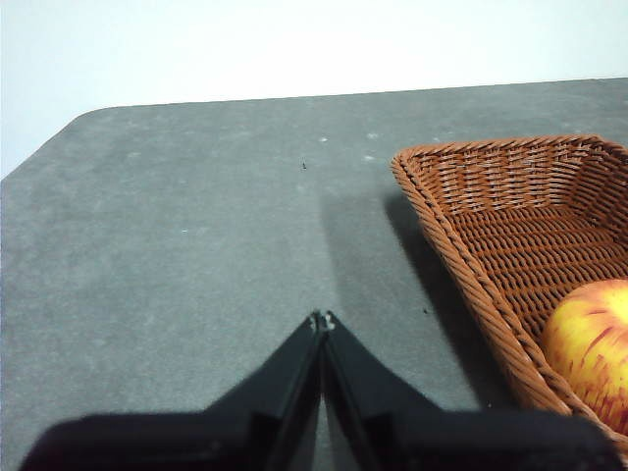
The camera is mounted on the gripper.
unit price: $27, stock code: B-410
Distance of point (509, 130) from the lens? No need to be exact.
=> Looks like 58 centimetres.
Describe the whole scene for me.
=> A grey tabletop fills most of the view, with a pale background behind it. On the right is a brown woven basket with a red and yellow apple in it, cut off by the frame edge. Dark gripper fingers show at the bottom.
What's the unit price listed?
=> The unit price is $27.
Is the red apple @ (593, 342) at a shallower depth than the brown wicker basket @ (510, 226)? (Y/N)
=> Y
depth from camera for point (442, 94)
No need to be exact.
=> Close to 72 centimetres.
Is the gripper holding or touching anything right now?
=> No, the gripper doesn't appear to be holding anything.
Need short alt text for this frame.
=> Robot gripper over a grey table beside a wicker basket with an apple in it.
